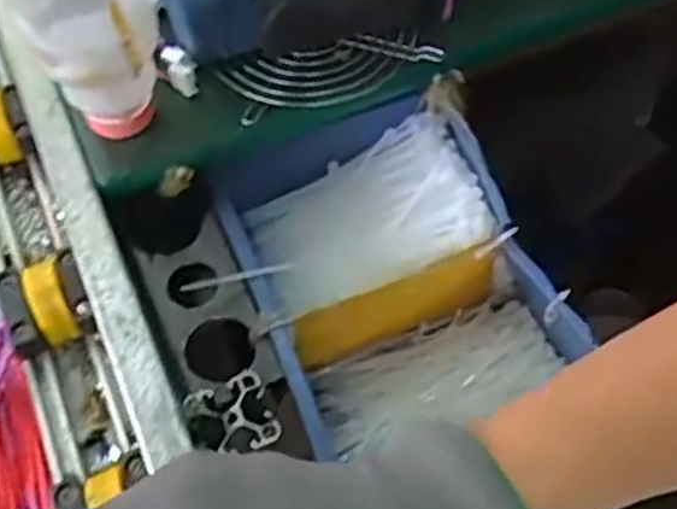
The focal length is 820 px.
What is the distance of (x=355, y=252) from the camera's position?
0.517 meters

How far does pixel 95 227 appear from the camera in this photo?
45.7 cm

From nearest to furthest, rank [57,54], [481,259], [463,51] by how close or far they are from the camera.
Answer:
1. [57,54]
2. [481,259]
3. [463,51]

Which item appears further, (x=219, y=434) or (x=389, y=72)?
(x=389, y=72)

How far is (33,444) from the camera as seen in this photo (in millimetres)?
446

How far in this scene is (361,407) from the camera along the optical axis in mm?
494

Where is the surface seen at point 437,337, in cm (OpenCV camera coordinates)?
(6.2, 5.2, 51.2)

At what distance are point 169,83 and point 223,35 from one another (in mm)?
45

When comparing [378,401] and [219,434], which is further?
[378,401]

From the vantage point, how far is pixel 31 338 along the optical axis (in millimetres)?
457

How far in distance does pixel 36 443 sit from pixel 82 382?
0.042m

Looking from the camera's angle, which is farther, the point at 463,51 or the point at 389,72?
the point at 463,51

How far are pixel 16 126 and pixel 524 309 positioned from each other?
34.8 centimetres

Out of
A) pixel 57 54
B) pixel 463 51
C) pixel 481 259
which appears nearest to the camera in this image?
pixel 57 54

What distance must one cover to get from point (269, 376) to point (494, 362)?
0.141 metres

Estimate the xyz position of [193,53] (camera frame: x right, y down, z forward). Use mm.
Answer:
(-89, -123, 506)

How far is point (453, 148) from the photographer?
21.32 inches

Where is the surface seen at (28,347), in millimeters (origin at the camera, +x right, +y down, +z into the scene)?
(-171, 52, 461)

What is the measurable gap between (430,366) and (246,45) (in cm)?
22.7

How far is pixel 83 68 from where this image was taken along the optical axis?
1.344ft

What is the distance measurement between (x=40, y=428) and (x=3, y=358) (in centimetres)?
4.5

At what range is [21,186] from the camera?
54.7 centimetres

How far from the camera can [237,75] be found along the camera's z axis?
0.510 meters
